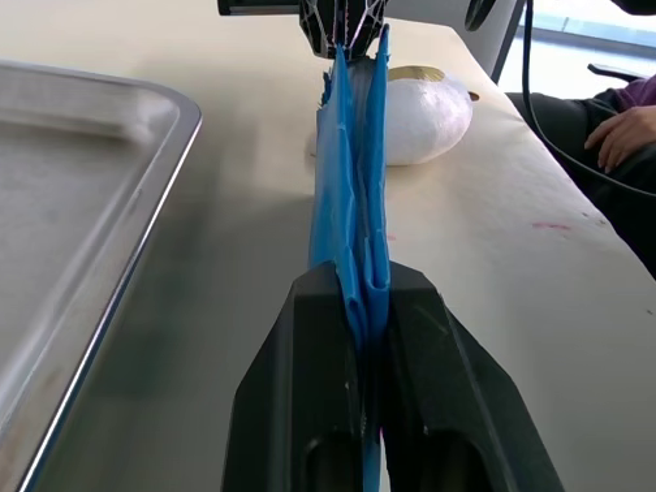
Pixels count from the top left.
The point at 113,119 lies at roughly 0.27 m from the camera.
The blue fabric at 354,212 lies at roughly 0.09 m from the camera.
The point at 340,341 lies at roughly 0.07 m from the camera.
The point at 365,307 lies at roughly 0.07 m from the camera.
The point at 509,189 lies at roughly 0.28 m from the camera.
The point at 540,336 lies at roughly 0.19 m from the camera.
